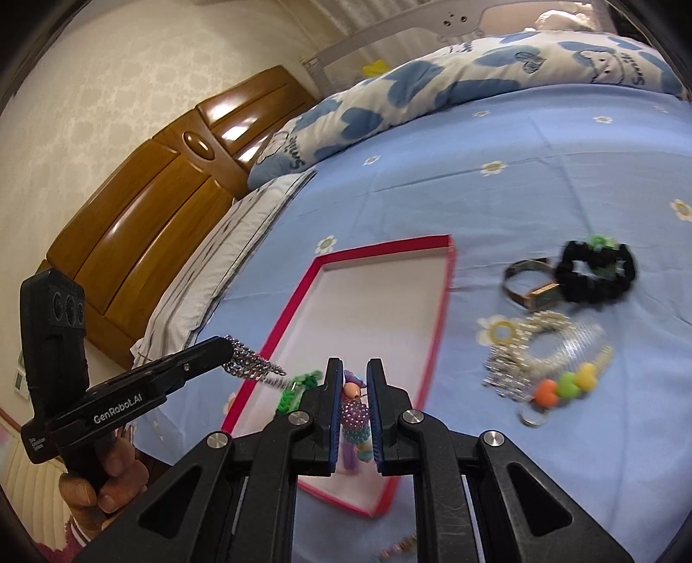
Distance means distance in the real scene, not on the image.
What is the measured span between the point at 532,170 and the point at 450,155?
7.33 inches

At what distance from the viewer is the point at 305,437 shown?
7.3 cm

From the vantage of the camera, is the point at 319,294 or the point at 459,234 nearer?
the point at 459,234

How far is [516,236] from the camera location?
257 millimetres

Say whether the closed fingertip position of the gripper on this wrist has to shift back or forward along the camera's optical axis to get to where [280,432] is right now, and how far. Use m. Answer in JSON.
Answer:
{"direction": "back", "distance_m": 0.059}

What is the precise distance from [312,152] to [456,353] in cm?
84.6

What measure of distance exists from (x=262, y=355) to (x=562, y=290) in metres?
0.333

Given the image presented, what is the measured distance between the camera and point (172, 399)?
0.413 metres

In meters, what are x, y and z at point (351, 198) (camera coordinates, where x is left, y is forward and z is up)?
(0.000, 0.529, 0.205)

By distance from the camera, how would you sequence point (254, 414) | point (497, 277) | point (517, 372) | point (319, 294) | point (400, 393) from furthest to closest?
1. point (319, 294)
2. point (254, 414)
3. point (497, 277)
4. point (517, 372)
5. point (400, 393)

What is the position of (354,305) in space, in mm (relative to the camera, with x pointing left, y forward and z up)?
(-4, 328, -9)

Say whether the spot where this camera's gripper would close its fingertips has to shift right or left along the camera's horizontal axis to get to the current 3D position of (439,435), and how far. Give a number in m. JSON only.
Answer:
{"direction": "right", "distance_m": 0.024}

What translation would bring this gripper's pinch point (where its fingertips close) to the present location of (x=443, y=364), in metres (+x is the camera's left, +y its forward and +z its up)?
(-0.079, 0.089, -0.021)

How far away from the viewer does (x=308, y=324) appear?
35.0 cm

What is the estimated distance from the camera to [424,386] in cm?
19.6

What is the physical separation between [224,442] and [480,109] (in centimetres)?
80.2

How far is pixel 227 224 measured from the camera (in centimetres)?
79.4

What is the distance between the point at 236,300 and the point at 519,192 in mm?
543

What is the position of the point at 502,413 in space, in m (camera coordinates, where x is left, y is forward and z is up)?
(-0.113, 0.162, -0.087)

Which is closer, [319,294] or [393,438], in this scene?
[393,438]

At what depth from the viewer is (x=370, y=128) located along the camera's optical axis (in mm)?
730

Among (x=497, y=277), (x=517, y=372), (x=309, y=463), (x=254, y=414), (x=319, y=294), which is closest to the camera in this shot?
(x=309, y=463)

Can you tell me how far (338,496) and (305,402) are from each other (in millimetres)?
157

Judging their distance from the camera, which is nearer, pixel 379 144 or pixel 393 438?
pixel 393 438

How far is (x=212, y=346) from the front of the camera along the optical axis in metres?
0.162

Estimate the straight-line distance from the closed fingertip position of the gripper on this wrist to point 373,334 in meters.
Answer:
0.155

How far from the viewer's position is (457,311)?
9.69 inches
